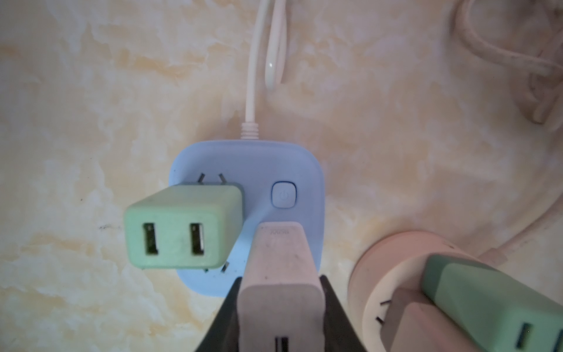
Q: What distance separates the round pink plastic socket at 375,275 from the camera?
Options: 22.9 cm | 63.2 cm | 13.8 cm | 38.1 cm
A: 13.8 cm
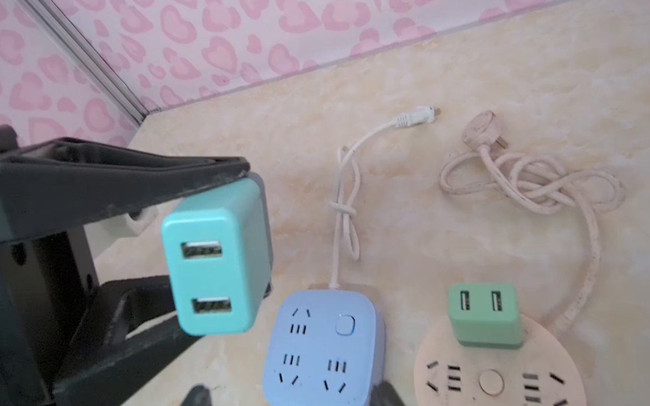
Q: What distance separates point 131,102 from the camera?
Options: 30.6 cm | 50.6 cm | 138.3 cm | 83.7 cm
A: 83.7 cm
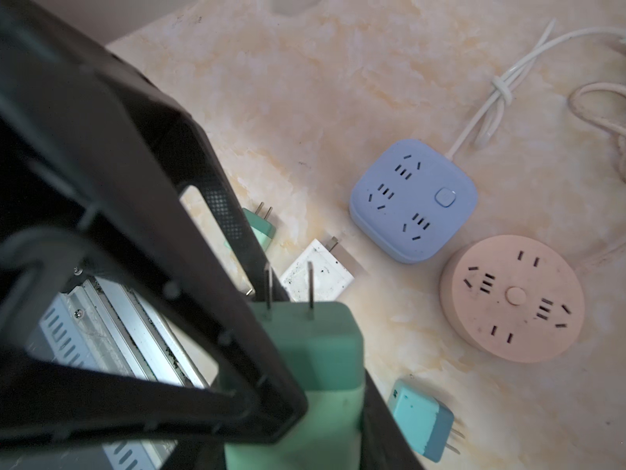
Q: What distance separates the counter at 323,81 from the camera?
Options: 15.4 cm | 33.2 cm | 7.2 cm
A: 33.2 cm
